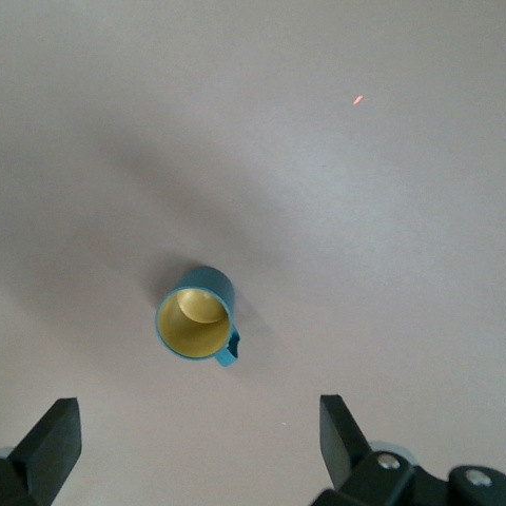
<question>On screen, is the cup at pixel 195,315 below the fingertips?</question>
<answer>no</answer>
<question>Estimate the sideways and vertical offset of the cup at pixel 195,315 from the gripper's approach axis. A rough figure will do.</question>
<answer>left 0.03 metres; down 0.06 metres</answer>
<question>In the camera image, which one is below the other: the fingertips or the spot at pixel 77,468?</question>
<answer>the spot at pixel 77,468</answer>
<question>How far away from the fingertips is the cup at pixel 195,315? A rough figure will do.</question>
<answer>0.35 metres</answer>
